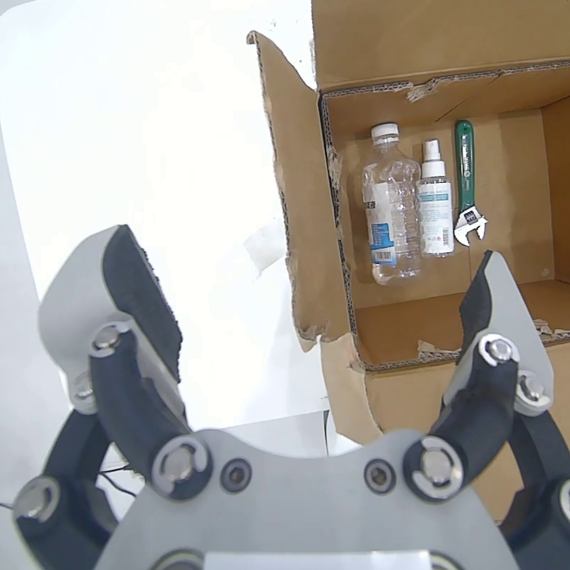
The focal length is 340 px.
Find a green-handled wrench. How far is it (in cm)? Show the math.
Location: (469, 217)
Endpoints: (471, 123), (471, 230)
Size in pixels = 230 − 123 = 107 px
True size ≈ 13.5 cm
Distance from the camera = focal length × true size ÷ size in pixels = 340 × 13.5 ÷ 107 = 42.9 cm
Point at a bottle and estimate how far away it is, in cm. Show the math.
Location: (390, 176)
Endpoints: (364, 204), (417, 204)
Size in pixels = 417 − 364 = 53 px
True size ≈ 6.0 cm
Distance from the camera = focal length × true size ÷ size in pixels = 340 × 6.0 ÷ 53 = 38.5 cm
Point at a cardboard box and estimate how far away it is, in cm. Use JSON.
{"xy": [529, 10], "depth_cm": 21.9}
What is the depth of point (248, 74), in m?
0.415
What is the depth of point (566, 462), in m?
0.075
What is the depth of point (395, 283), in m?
0.404
